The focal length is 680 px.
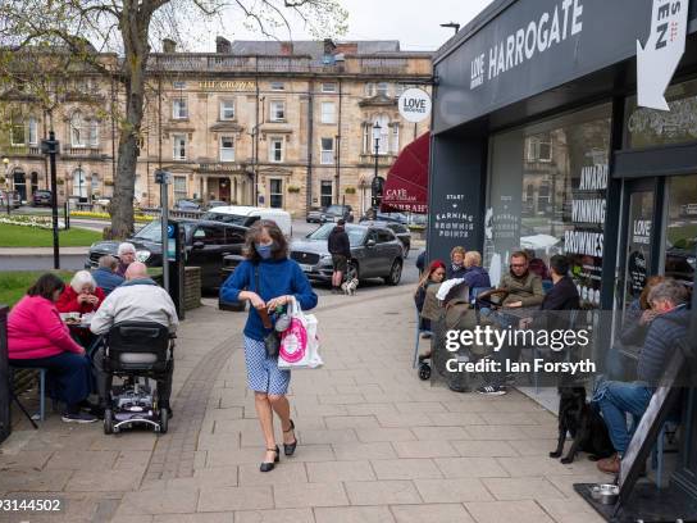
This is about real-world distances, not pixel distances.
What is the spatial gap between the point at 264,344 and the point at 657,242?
13.5ft

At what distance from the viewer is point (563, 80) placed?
6.74 m

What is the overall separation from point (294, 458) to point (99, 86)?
17.2m

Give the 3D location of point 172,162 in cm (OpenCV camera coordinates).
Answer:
(-1599, -902, 6172)

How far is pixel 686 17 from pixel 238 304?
3.72m

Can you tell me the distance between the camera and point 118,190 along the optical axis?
1914 cm

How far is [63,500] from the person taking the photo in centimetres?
454

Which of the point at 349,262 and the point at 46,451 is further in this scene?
the point at 349,262

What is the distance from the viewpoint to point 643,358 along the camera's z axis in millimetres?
4560

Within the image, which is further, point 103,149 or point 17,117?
point 103,149

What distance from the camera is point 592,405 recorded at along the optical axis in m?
5.36

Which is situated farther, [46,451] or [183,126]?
[183,126]

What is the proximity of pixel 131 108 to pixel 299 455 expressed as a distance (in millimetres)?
15359

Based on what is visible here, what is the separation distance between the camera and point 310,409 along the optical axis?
678cm

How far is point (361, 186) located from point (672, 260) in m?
54.7

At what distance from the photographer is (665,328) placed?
4.47 metres

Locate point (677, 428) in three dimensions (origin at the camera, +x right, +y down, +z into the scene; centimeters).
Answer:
(254, 129, 519)

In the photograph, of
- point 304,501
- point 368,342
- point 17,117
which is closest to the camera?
point 304,501

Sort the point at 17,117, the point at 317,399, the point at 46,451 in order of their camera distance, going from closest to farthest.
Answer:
the point at 46,451 → the point at 317,399 → the point at 17,117

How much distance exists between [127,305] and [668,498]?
4.43 m

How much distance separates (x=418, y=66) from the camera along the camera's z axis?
5978cm

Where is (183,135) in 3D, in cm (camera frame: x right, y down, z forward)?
(-1494, -1146, 6170)

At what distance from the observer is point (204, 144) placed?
202ft
